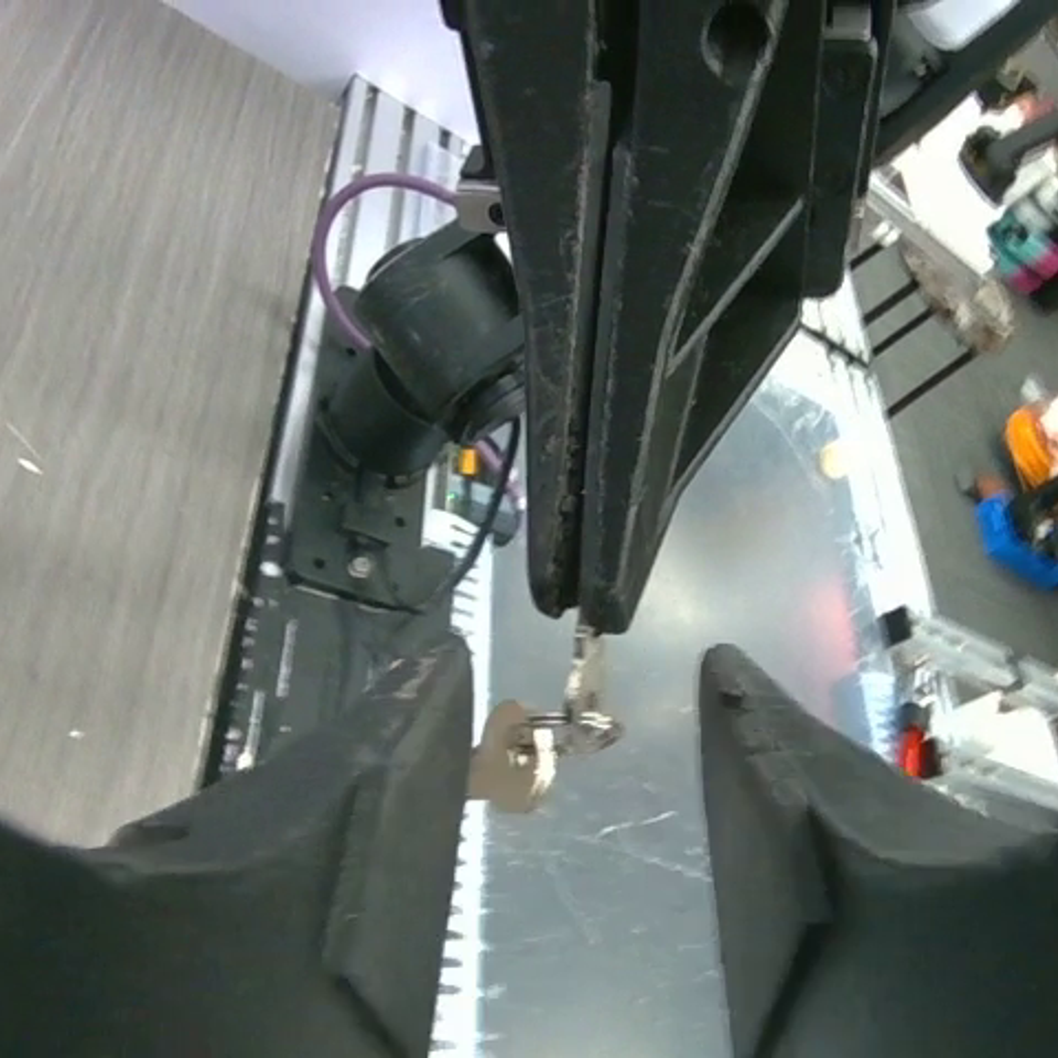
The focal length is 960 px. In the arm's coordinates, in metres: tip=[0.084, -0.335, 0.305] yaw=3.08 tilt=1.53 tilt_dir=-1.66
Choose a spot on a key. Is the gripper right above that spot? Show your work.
Key: pixel (514, 759)
Going straight down, the gripper lands at: (494, 708)
Gap right in the image ≈ 0.006 m
Gap up in the image ≈ -0.007 m
Image right, in the arm's axes = (cos(yaw), sin(yaw)) = (cos(3.08), sin(3.08)) = (-0.998, 0.062)
Image up, in the arm's axes = (-sin(yaw), cos(yaw)) = (-0.062, -0.998)
Move = gap right · image right + gap up · image up = 0.006 · (-0.998, 0.062) + (-0.007) · (-0.062, -0.998) = (-0.006, 0.007) m
Goal = tip + move = (0.084, -0.335) + (-0.006, 0.007) = (0.078, -0.328) m
Distance to move = √((-0.006)² + 0.007²) = 0.009 m
Lined up (within 0.02 m)? 0.009 < 0.02, so yes
